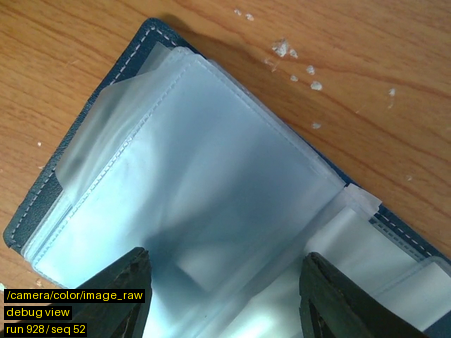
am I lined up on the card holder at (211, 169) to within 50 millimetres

yep

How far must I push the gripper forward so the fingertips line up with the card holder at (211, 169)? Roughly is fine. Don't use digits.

thirteen millimetres

